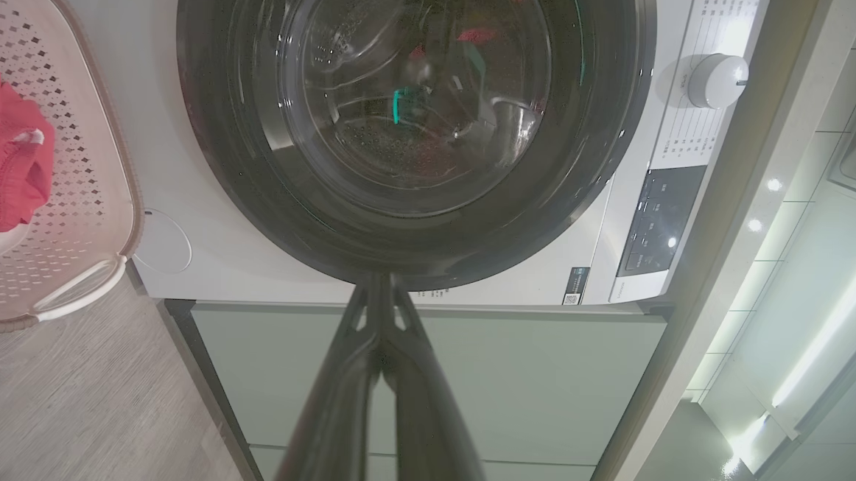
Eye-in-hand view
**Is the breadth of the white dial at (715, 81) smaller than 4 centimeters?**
No

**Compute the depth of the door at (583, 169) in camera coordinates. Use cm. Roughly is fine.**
About 41 centimeters

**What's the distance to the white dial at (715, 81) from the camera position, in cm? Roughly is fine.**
About 38 centimeters

